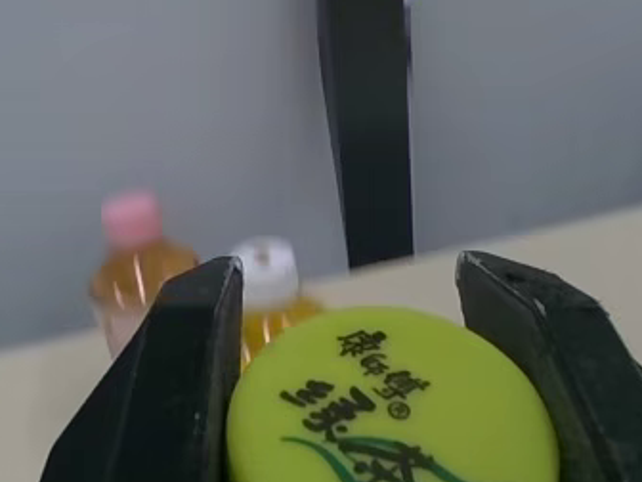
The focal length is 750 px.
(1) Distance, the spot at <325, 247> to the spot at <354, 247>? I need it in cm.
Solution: 3.0 centimetres.
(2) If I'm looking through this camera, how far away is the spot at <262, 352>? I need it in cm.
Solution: 7.8 centimetres.
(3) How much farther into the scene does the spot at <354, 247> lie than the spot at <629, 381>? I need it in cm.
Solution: 66.3 centimetres.
